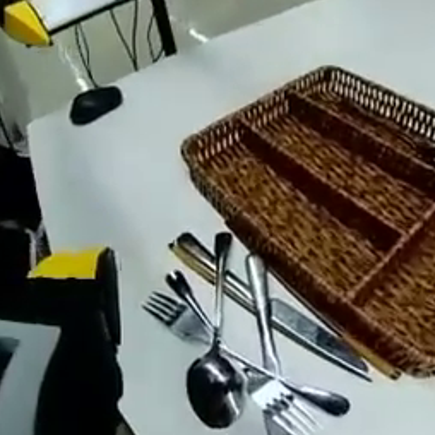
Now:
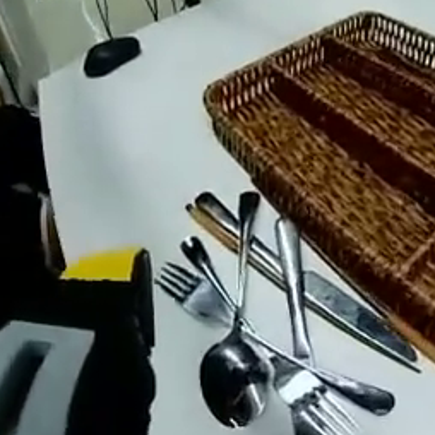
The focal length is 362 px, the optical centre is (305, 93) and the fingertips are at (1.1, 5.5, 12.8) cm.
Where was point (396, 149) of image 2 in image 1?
[346, 195]
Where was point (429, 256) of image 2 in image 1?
[375, 284]
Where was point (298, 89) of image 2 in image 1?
[264, 142]
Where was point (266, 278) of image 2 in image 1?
[239, 304]
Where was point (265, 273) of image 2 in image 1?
[238, 300]
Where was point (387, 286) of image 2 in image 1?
[339, 310]
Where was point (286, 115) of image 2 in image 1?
[254, 164]
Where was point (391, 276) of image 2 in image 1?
[340, 302]
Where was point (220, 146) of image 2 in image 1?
[197, 192]
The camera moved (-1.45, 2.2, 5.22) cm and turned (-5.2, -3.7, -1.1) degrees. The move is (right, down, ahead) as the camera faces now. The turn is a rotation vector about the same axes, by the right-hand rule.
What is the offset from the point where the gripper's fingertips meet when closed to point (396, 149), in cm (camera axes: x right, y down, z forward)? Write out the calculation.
Match in image 1: (346, 195)
Lens distortion: small
With the camera's turn undone = (346, 195) rotated by (5.2, 3.7, 1.1) degrees = (367, 162)
Shift in x = 367 - 396 = -29 px
Pixels from centre = 367 - 305 = 62 px
Depth = (focal length * move right - pixels from centre * move ahead) / shift = (362 * (-1.45) - 62 * 5.22) / (-29) = (-524.9 - 323.64) / (-29) = -848.54 / (-29) = 29.3 cm
Right of the camera: about 7.6 cm
Down from the camera: about 4.8 cm
Offset = (right, down, depth) - fingertips = (7.6, 4.8, 29.3) - (1.1, 5.5, 12.8) = (6.5, -0.7, 16.5) cm
Is that point where the fingertips would close? no
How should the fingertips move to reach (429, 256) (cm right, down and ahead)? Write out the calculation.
Match in image 1: (375, 284)
Lens distortion: too large to triangulate
Estimated depth: about 23.0 cm
Right of the camera: about 8.9 cm
Down from the camera: about 11.7 cm
Offset = (right, down, depth) - fingertips = (8.9, 11.7, 23.0) - (1.1, 5.5, 12.8) = (7.8, 6.2, 10.2) cm
Is that point where the fingertips would close? no
